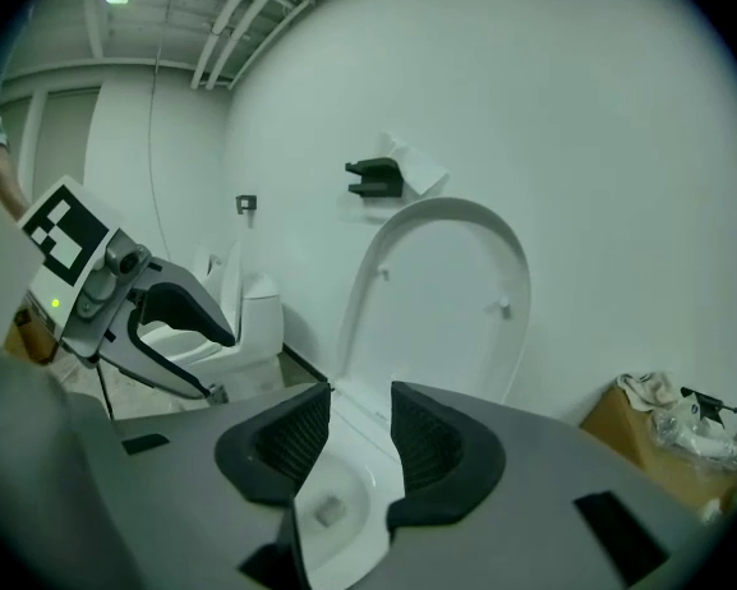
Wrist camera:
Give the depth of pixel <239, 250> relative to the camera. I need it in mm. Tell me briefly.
Maybe 717 mm.
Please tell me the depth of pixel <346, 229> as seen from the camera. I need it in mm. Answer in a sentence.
I'd estimate 711 mm.
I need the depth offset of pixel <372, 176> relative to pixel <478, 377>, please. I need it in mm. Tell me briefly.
268 mm.
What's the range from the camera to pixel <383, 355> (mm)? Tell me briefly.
Looks like 455 mm.
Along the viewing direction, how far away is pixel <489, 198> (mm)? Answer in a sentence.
It's roughly 406 mm from the lens.
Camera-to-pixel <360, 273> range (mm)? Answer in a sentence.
Its depth is about 444 mm.
